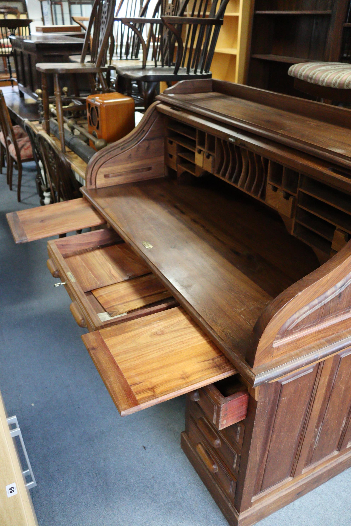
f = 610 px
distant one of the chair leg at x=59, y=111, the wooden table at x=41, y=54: wooden table
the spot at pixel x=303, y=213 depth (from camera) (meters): 2.02
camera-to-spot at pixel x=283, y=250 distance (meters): 2.22
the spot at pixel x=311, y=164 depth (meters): 1.88
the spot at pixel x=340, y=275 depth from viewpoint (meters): 1.75
